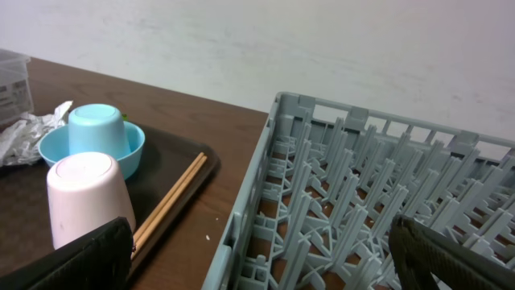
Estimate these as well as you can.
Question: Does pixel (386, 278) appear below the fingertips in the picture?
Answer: Yes.

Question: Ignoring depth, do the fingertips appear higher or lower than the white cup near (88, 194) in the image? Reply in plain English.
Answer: The fingertips are lower in the image.

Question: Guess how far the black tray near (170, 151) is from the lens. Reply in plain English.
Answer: About 0.417 metres.

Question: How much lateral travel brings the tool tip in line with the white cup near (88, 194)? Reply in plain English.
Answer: I'd say 0.138 metres to the left.

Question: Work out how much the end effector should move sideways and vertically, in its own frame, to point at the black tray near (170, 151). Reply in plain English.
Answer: Move the gripper 0.136 metres to the left and 0.114 metres down.

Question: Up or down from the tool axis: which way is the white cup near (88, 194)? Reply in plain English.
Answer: In the gripper's own frame, the vertical direction toward the white cup near (88, 194) is down.

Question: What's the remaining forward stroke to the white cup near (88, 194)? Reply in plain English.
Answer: Roughly 0.104 metres.

